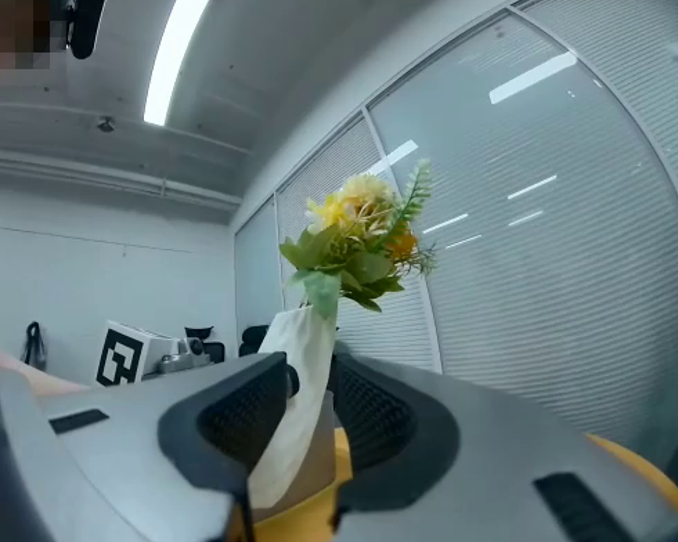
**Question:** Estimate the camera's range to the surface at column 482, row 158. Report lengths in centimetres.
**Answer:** 69.2 cm

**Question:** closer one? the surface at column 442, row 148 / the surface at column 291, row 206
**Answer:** The surface at column 442, row 148

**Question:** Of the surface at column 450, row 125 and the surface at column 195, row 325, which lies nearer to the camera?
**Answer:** The surface at column 450, row 125

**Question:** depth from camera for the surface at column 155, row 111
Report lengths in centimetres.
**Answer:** 98.0 cm

